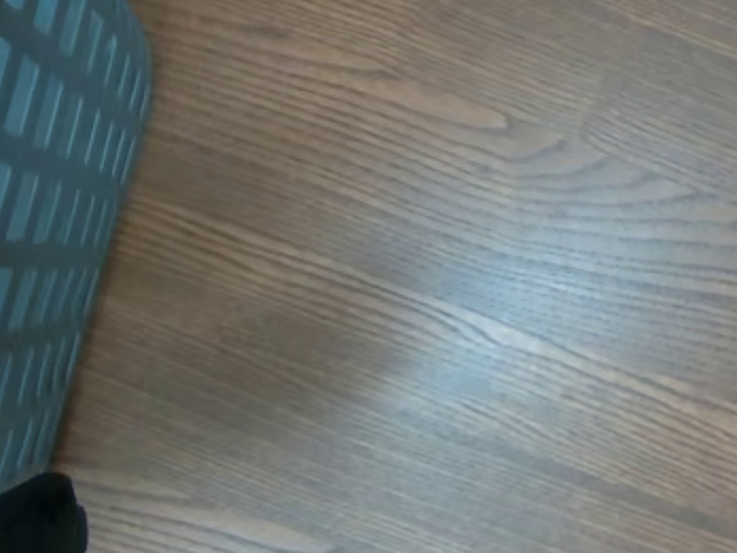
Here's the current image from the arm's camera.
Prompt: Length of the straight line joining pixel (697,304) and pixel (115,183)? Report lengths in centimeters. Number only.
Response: 35.4

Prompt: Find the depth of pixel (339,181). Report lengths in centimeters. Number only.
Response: 42.8

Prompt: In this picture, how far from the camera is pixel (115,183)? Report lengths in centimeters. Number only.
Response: 37.6

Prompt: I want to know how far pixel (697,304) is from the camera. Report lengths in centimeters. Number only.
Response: 42.4

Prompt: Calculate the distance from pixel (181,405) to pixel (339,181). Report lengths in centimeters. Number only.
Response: 16.7

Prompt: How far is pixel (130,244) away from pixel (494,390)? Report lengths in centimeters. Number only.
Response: 24.0

